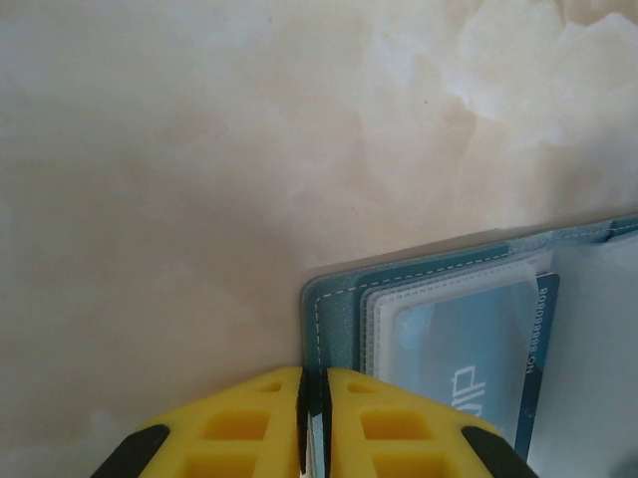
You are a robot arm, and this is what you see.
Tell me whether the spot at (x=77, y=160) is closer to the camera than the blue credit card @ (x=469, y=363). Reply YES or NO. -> YES
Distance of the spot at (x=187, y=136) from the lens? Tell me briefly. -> 6.8 centimeters from the camera.
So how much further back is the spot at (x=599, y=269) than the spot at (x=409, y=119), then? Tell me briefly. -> by 3.0 centimeters
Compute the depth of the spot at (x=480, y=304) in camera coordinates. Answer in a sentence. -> I'd estimate 10.1 centimeters.
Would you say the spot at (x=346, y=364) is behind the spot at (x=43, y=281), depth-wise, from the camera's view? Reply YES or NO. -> YES
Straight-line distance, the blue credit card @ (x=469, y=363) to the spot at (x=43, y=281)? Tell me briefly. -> roughly 10.0 centimeters
